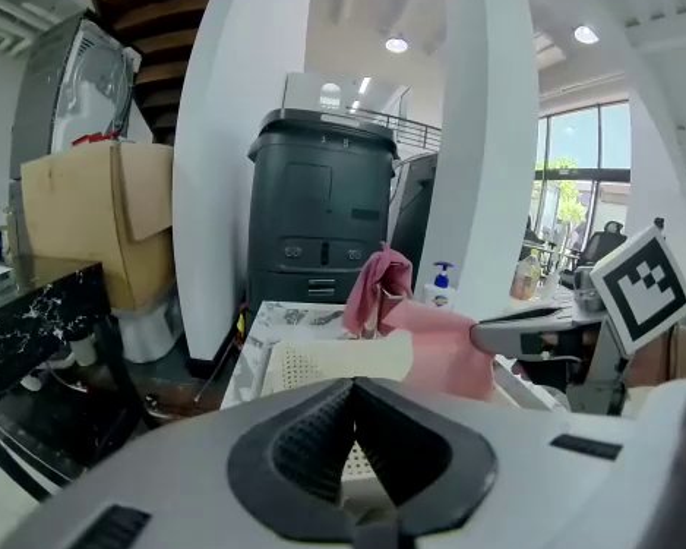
Q: camera to the spot at 179,239 distance pls
A rough figure will do.
A: 625 millimetres
Q: Give me the range from the camera to the spot at 303,258. A rough figure will do.
A: 791 millimetres
Q: Is the spot at 533,400 more distant from the camera than 100 millimetres? Reply YES or NO.
A: YES
Q: Check whether the spot at 224,255 lies at a greater depth than the spot at 464,415. Reply YES or NO.
A: YES
Q: What's the camera's distance to the spot at 277,179? A rough figure will do.
A: 699 millimetres
Q: Checking: how far is the spot at 521,352 from my camera right now? A rough figure will do.
A: 154 millimetres
